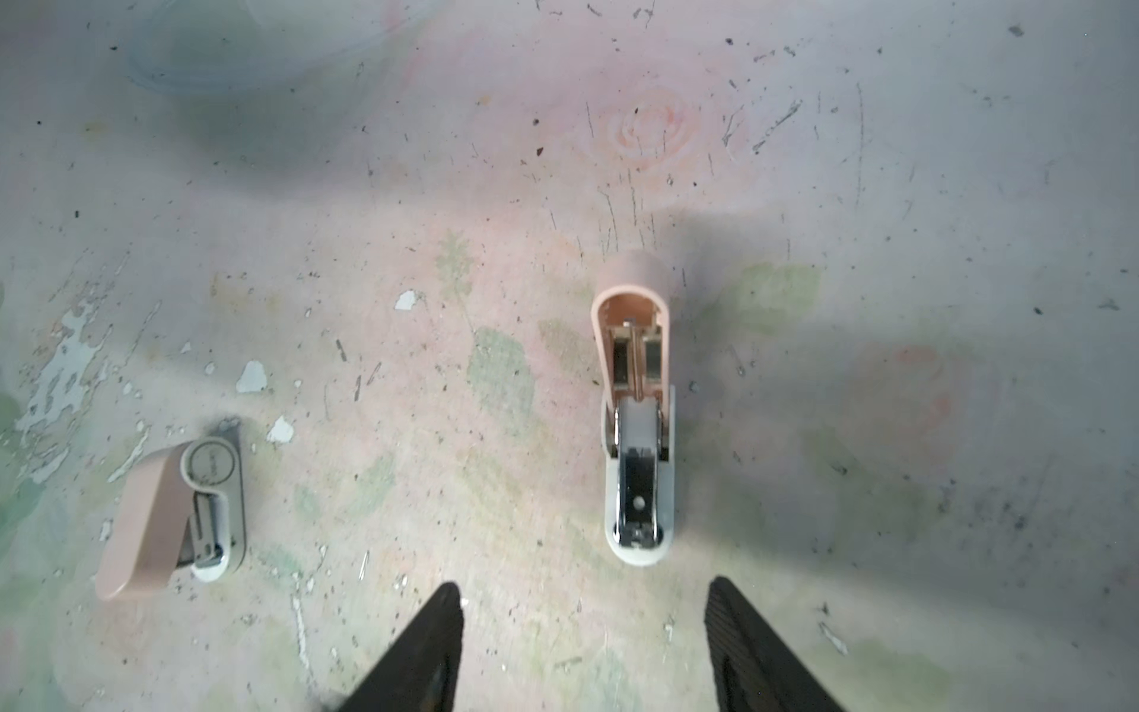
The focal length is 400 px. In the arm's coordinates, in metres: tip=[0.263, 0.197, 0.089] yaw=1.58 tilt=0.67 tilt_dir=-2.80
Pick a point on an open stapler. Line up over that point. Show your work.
Open stapler: at (638, 469)
Going straight down, the gripper lands at: (616, 538)
Gap right in the image: about 0.010 m
Gap up in the image: about 0.025 m
Image right, in the arm's axes = (cos(yaw), sin(yaw)) = (cos(1.58), sin(1.58)) = (-0.009, 1.000)
Image up, in the arm's axes = (-sin(yaw), cos(yaw)) = (-1.000, -0.009)
Move = gap right * image right + gap up * image up = 0.010 * (-0.009, 1.000) + 0.025 * (-1.000, -0.009) = (-0.025, 0.010) m
New position = tip + move = (0.263, 0.197) + (-0.025, 0.010) = (0.238, 0.207) m
Length of the move = sqrt((-0.025)^2 + 0.010^2) = 0.027 m
Already lined up (within 0.02 m)? 0.027 >= 0.02, so no
